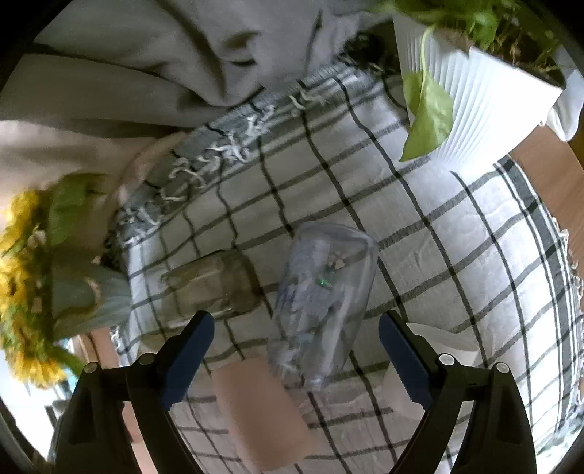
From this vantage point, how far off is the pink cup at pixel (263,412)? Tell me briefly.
Roughly 15.1 cm.
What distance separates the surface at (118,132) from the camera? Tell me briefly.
21.7 cm.
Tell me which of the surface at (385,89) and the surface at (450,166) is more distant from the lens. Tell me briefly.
Farther: the surface at (385,89)
